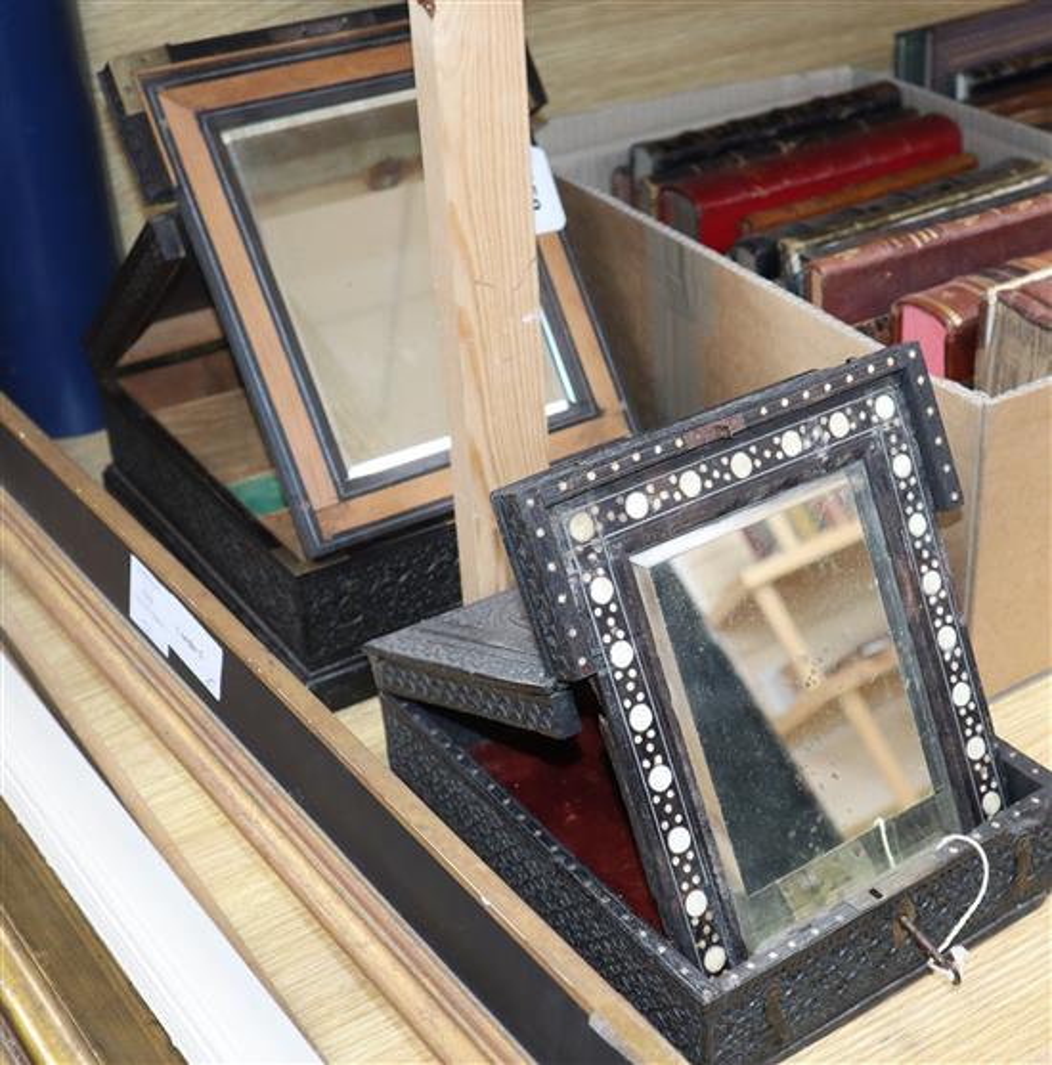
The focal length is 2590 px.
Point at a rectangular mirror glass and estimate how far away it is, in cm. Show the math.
Position in the image: (796, 700)
Opposite edges: (762, 501), (831, 903)
Size in pixels = sqrt((831 - 762)^2 + (903 - 501)^2) = 408 px
Real size ≈ 19.0 cm
Depth = focal length * real size / size in pixels = 2590 * 19.0 / 408 = 120.6 cm
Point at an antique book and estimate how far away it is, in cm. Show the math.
Position in the image: (802, 176)
Opposite edges: (664, 218), (959, 130)
Size in pixels = sqrt((959 - 664)^2 + (218 - 130)^2) = 308 px
Real size ≈ 19.4 cm
Depth = focal length * real size / size in pixels = 2590 * 19.4 / 308 = 163.1 cm
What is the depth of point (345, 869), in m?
1.26
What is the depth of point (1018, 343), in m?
1.36
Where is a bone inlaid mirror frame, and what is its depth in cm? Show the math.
Position in the image: (695, 496)
Opposite edges: (672, 937), (815, 375)
Size in pixels = sqrt((815 - 672)^2 + (937 - 375)^2) = 580 px
Real size ≈ 26.4 cm
Depth = focal length * real size / size in pixels = 2590 * 26.4 / 580 = 117.9 cm
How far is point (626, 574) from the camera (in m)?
1.16
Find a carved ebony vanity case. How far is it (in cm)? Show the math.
Position in the image: (301, 341)
Opposite edges: (261, 31), (352, 696)
Size in pixels = sqrt((352 - 261)^2 + (696 - 31)^2) = 671 px
Real size ≈ 37.7 cm
Depth = focal length * real size / size in pixels = 2590 * 37.7 / 671 = 145.5 cm
